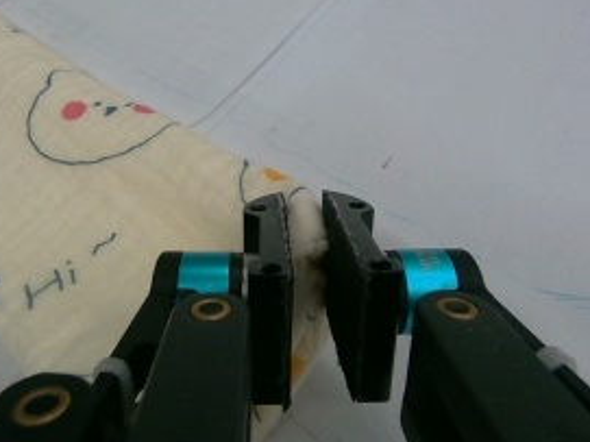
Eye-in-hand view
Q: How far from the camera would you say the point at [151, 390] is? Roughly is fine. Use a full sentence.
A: The distance between the lens and the point at [151, 390] is 5 cm.
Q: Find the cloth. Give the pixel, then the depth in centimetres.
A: [31, 186], 12 cm
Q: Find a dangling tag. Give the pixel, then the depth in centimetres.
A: I don't see the dangling tag anywhere in the frame.
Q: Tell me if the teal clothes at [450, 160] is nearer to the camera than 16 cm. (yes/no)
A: The camera can't see the teal clothes from here.
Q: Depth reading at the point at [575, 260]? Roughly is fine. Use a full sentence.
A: The depth of the point at [575, 260] is 12 cm.
